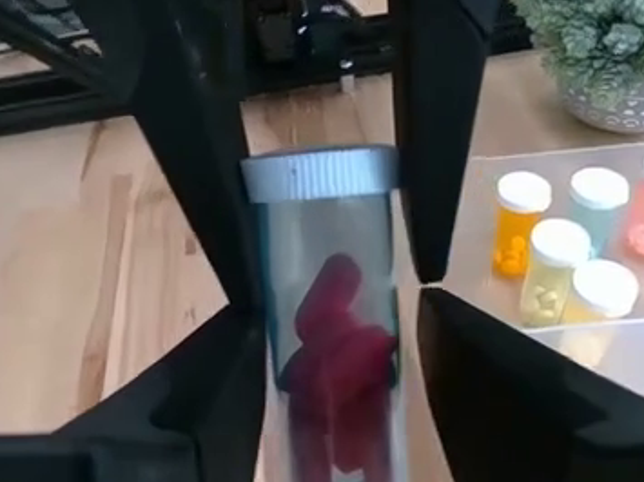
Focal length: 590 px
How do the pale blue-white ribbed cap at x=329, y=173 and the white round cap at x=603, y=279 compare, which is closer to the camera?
The pale blue-white ribbed cap
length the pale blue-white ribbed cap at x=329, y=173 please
0.9 inches
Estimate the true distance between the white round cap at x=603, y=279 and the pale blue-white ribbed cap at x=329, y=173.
8.9 inches
